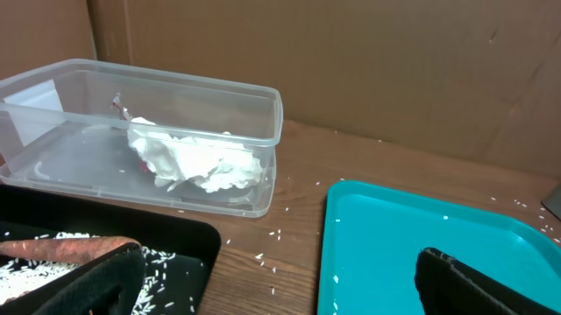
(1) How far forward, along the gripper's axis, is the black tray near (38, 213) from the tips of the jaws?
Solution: approx. 0.152 m
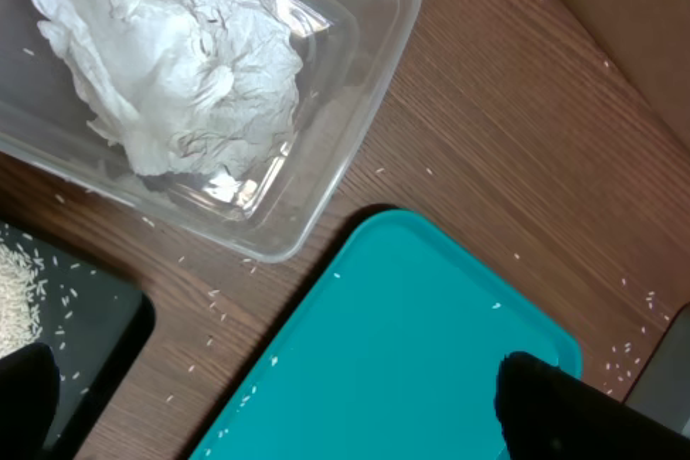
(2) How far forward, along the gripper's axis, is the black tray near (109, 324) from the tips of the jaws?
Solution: approx. 0.199 m
